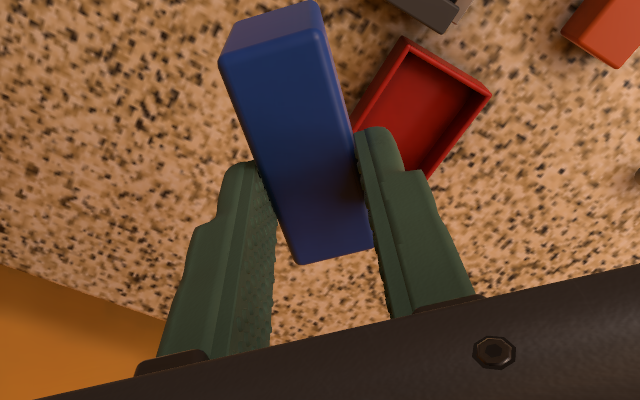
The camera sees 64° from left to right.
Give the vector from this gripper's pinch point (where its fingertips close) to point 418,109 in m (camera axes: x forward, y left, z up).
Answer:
(0.231, -0.076, 0.060)

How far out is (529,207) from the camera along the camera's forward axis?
0.441 m

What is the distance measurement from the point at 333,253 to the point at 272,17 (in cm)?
7.2

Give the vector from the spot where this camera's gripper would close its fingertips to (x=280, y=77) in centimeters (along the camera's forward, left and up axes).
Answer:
(-2.5, 0.8, 2.3)

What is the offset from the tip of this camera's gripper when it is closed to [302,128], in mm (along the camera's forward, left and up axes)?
(-18, 3, 11)

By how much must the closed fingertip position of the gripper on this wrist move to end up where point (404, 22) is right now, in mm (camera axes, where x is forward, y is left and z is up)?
(202, -61, 116)

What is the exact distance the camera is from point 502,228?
452mm

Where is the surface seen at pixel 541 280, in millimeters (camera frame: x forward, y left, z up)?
(486, -211, -77)

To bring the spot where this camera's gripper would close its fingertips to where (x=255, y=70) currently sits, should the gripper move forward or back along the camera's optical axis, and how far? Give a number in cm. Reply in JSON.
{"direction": "back", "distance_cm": 2.6}

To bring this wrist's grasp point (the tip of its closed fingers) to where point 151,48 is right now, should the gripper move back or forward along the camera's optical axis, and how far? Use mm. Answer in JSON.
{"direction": "forward", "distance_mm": 204}

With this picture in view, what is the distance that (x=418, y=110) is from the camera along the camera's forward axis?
1.260ft

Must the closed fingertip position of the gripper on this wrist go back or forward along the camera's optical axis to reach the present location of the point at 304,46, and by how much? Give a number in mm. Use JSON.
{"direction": "back", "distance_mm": 29}

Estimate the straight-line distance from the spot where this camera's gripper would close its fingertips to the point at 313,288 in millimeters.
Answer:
340

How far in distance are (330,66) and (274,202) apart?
42mm

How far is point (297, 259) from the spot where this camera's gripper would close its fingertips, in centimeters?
2.8

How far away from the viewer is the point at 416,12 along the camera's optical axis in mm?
324

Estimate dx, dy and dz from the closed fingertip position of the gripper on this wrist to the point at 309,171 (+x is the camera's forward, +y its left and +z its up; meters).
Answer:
(-0.011, 0.001, 0.000)

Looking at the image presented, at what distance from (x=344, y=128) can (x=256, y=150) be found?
0.025 m

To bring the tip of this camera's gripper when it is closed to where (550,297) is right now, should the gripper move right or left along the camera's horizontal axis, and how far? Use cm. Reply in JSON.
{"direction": "right", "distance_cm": 3.0}

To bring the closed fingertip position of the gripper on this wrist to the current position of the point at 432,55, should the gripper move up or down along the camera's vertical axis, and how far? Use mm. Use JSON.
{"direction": "up", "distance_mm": 92}
